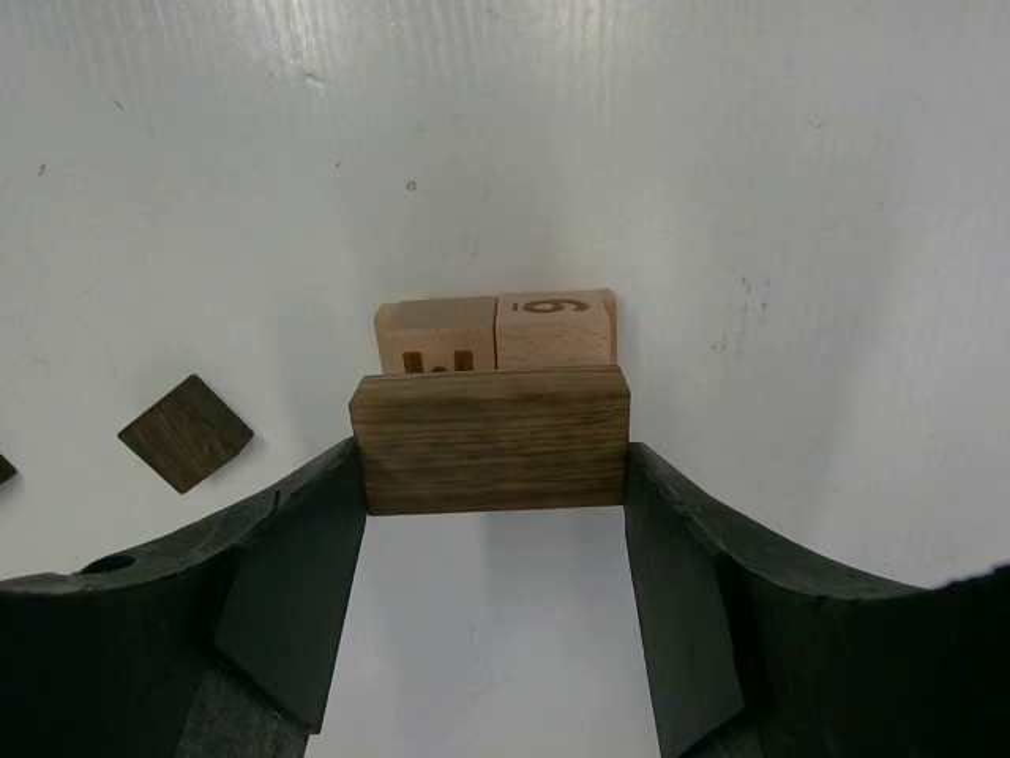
Operator: Width of the long dark-brown wood block at (x=187, y=435) please.
Robot: 3.3 cm.
Operator: Width of the long brown wood block at (x=482, y=441) please.
Robot: 3.1 cm.
